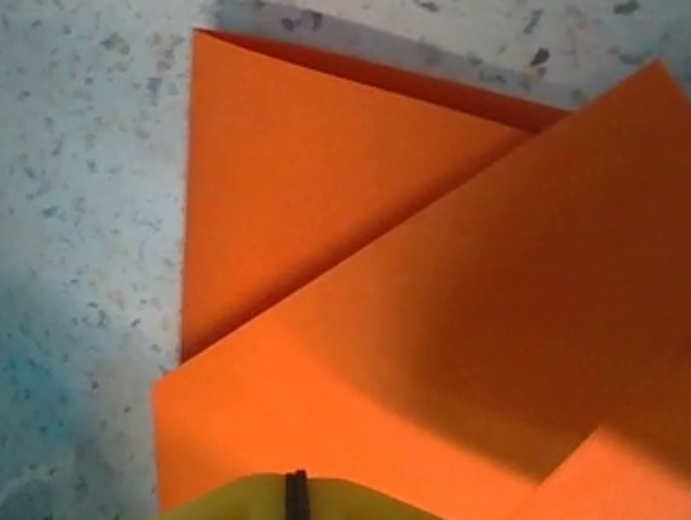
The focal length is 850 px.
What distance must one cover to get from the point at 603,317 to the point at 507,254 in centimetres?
1.2

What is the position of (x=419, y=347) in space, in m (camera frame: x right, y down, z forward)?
(0.009, 0.011, 0.111)

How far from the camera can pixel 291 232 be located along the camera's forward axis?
120mm

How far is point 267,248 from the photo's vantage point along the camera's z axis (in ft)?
0.404

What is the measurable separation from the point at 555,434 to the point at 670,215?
31mm

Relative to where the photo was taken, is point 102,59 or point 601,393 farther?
point 102,59

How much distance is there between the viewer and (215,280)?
0.435 feet

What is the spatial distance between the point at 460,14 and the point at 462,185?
2.0 centimetres

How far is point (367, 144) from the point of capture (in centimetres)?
10.7

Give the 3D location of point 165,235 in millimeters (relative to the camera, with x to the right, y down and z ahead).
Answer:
(-30, -4, 138)

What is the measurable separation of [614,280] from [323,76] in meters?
0.043

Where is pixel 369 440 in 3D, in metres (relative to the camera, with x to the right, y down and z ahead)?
(0.003, 0.025, 0.122)

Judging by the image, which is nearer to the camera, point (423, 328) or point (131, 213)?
point (423, 328)

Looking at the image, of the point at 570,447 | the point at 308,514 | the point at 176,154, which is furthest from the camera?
the point at 176,154

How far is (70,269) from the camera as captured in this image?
0.515 ft

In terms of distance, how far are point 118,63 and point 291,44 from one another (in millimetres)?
36

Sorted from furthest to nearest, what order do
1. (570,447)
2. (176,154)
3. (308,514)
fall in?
(176,154) > (570,447) > (308,514)

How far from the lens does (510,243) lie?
9.9 cm

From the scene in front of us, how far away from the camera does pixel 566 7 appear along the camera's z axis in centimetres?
9.1

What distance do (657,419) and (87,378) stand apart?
108 mm

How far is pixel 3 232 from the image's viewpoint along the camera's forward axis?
166mm

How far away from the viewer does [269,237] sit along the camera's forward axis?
0.122 m
